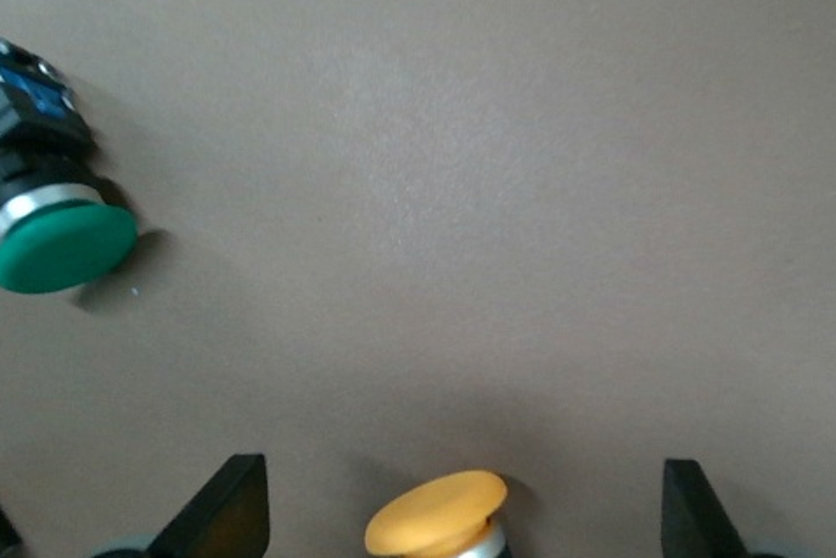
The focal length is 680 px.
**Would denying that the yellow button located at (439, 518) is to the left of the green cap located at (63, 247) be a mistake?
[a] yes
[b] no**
b

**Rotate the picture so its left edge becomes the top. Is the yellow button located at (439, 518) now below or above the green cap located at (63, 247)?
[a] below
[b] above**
a

